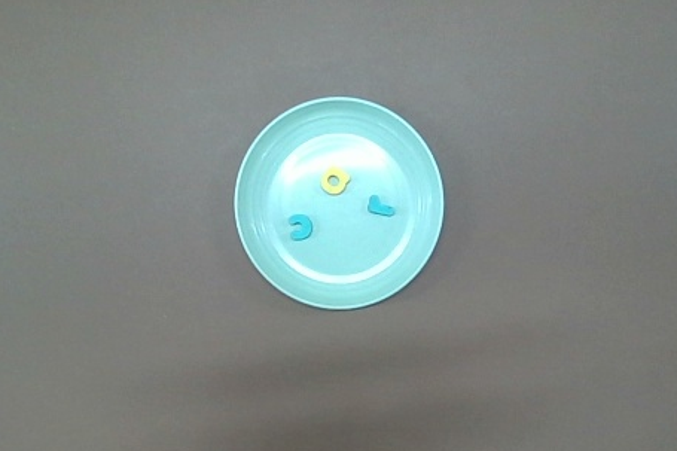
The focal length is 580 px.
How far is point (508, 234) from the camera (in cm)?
57.2
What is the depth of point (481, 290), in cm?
58.1
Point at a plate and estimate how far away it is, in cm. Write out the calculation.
Position in the image: (339, 195)
Endpoints: (339, 97), (339, 308)
Size in the image = 308 - 97 = 211 px
Physical size: about 19.8 cm
Distance = focal length * physical size / size in the image = 580 * 19.8 / 211 = 54.4 cm
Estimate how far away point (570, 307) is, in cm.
58.3
